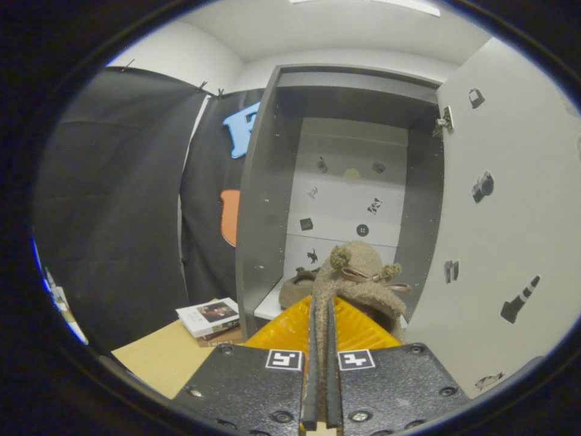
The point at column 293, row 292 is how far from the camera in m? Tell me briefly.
Approximately 0.374 metres.

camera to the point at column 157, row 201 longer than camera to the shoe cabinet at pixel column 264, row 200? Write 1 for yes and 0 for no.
1

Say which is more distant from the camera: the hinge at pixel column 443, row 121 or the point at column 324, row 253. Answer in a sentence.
I'd go with the point at column 324, row 253.

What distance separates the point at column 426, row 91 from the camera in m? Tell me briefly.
Roughly 0.258 metres.

